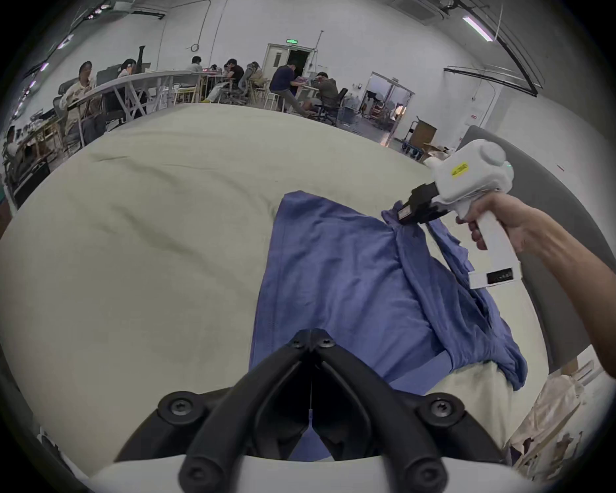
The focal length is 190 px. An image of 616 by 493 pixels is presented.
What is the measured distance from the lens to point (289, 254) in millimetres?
233

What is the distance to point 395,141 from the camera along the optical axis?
5544 mm

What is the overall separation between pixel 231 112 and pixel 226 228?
835 millimetres

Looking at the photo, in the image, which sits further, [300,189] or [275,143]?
[275,143]

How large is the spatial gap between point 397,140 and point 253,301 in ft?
25.364

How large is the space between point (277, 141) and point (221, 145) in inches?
6.91

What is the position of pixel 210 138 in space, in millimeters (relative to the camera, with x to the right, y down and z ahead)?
(-277, -306, 430)

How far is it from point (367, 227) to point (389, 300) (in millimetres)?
139

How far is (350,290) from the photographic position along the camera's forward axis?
0.221 m

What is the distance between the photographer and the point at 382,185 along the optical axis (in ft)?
1.620

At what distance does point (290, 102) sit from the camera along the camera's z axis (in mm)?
3034

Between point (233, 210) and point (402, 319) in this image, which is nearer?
point (402, 319)

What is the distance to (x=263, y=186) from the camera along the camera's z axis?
32.2 cm

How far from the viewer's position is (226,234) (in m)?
0.227

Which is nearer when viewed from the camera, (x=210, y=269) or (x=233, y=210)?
(x=210, y=269)

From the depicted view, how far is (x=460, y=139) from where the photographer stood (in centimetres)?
504.6

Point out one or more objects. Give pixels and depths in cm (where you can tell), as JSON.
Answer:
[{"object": "shirt", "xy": [335, 285], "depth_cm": 22.2}, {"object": "grey panel", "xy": [558, 217]}]

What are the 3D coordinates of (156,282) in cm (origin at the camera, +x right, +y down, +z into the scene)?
(-16.3, 3.8, 15.6)
